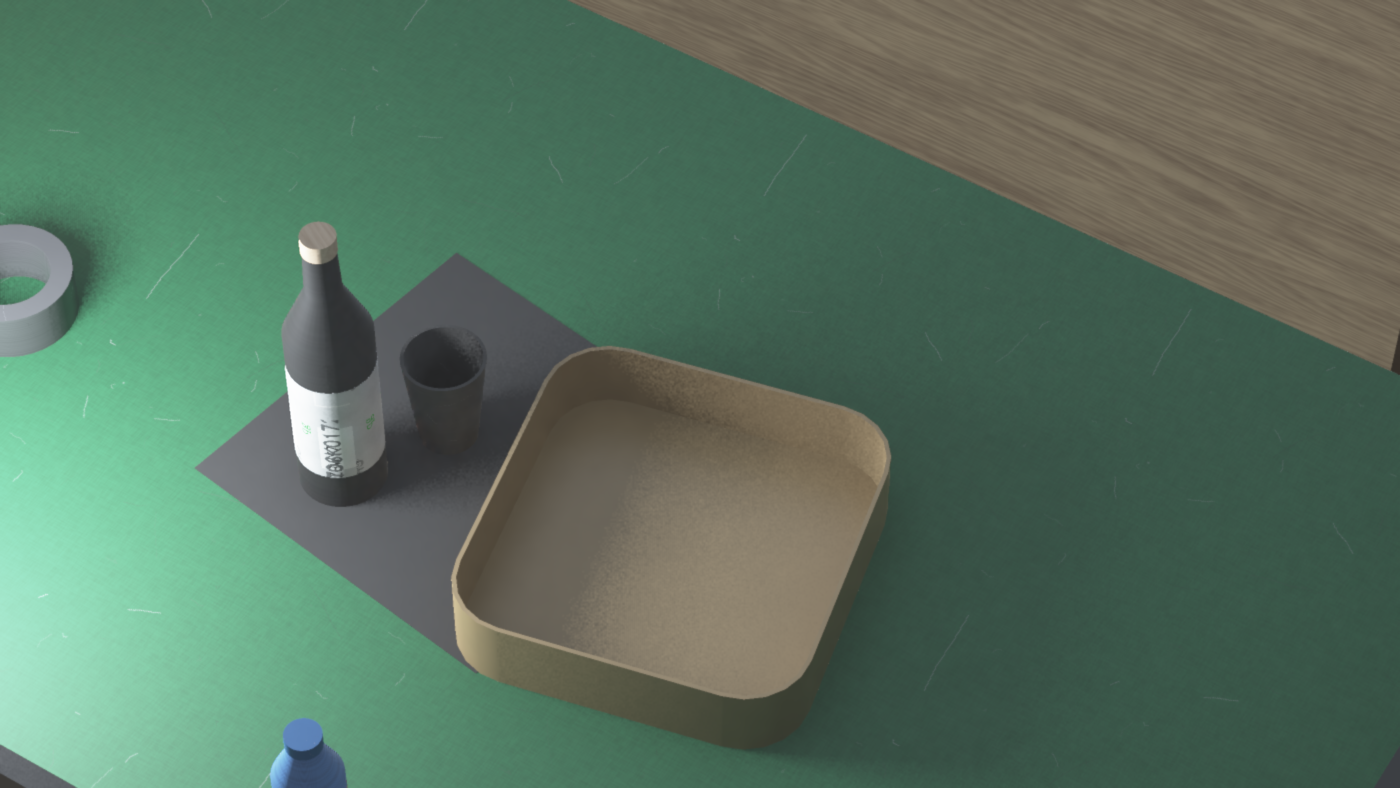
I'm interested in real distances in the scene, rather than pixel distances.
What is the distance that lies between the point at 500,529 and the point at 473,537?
7.9 cm

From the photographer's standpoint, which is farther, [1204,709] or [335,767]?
[1204,709]

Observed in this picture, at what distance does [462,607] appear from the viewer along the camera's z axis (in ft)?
10.18

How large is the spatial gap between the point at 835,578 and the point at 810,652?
144 mm

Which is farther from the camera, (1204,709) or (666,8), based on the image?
(666,8)

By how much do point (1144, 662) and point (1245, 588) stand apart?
11.8cm

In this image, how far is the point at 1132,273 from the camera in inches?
135.01

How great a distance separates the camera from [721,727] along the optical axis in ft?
10.11

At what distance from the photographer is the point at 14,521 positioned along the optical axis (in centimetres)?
324.6

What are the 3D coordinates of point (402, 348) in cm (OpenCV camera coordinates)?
(-25.1, -3.8, 324.0)

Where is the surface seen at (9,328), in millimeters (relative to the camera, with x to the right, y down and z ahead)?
(-600, -57, 3334)

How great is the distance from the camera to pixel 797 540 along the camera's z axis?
127.21 inches

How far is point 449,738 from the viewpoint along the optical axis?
3105 mm

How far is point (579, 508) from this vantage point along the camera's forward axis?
3.25m

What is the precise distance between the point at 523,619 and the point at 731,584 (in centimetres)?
17.6

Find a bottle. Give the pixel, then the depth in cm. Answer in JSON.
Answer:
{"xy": [333, 380], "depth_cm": 312.9}

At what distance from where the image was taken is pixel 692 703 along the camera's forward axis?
120.81 inches
